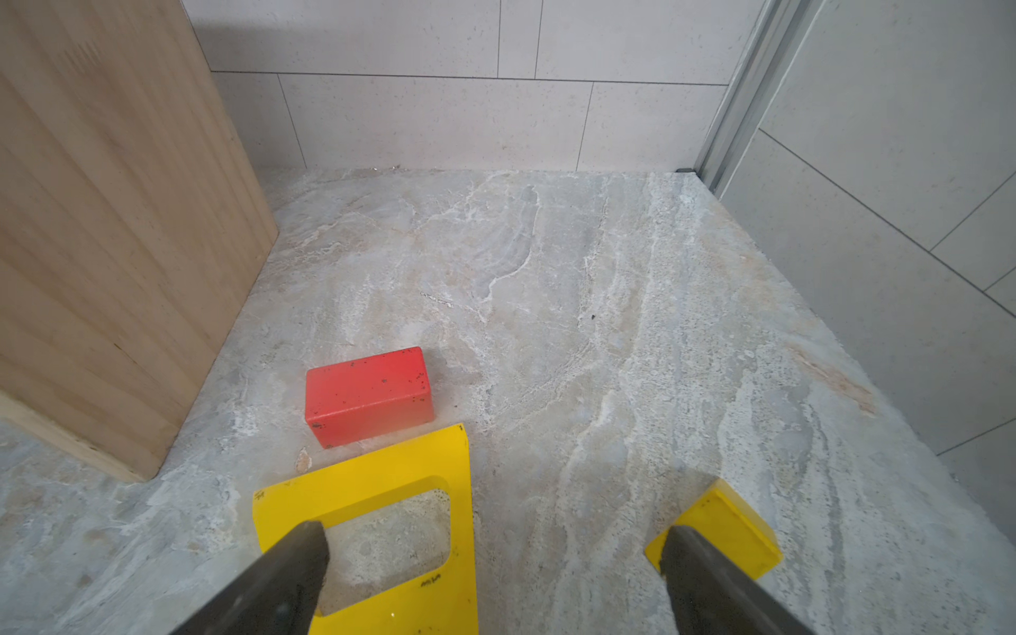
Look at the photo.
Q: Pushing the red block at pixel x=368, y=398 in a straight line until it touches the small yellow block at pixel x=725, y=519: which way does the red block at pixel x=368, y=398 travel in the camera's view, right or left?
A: right
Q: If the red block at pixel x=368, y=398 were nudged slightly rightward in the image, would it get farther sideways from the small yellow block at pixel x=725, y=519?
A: no
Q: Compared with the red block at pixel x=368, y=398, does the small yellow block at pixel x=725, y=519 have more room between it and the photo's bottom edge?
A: no
